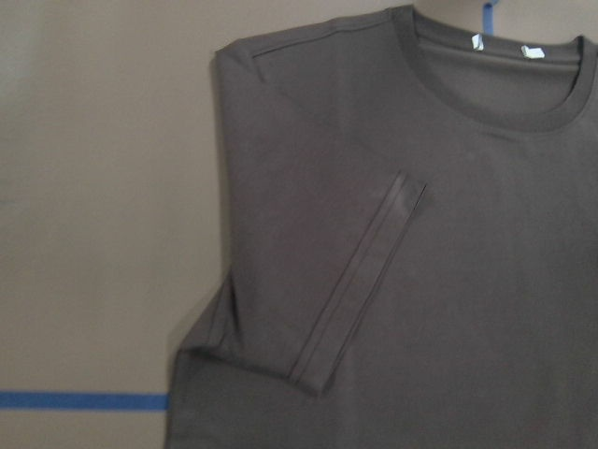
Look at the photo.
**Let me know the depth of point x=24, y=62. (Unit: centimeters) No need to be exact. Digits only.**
30

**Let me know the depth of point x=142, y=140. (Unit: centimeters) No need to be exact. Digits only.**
30

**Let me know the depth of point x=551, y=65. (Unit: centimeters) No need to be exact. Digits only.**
39

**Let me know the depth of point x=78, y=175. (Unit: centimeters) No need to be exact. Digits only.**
28

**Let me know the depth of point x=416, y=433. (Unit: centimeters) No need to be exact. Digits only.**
27

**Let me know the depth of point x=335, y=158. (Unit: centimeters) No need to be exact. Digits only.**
32

